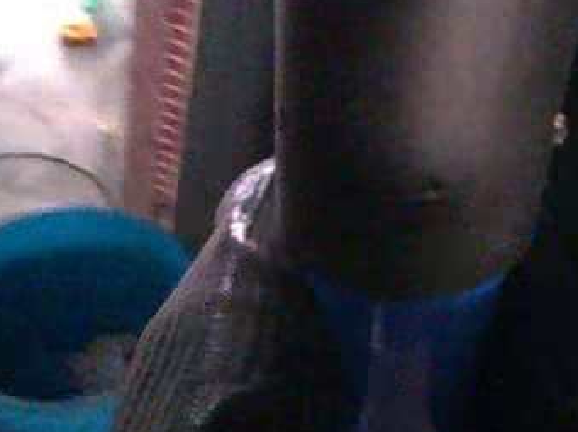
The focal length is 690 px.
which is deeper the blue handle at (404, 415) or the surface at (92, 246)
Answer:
The surface at (92, 246) sits farther back.
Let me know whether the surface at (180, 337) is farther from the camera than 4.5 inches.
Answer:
Nope.
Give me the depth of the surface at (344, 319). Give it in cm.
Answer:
I'd say 6.4 centimeters.
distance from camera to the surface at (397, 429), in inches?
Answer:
Its depth is about 2.8 inches.
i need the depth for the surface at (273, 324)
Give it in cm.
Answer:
About 6.1 centimeters.
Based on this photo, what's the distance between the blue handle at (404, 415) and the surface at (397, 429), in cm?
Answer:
~0.2 centimeters
